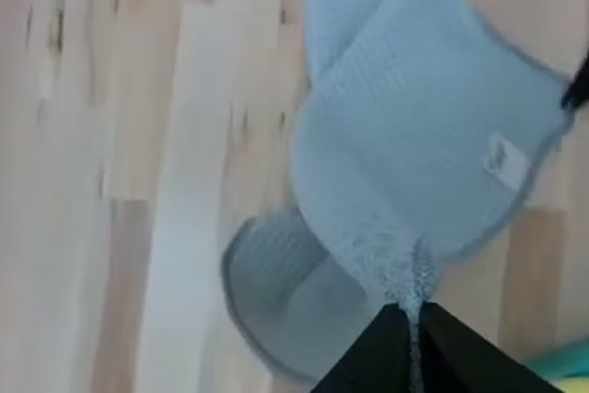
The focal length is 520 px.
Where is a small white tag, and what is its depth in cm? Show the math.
Position in the image: (504, 161)
Opposite edges: (486, 148), (525, 177)
Span in the image = √((525 - 486)² + (177 - 148)²) = 49 px
Real span ≈ 3.8 cm
Distance from the camera = focal length × real span / span in the image = 520 × 3.8 / 49 = 40.3 cm
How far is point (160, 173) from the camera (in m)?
0.372
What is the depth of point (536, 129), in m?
0.400
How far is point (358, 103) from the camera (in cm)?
38.6
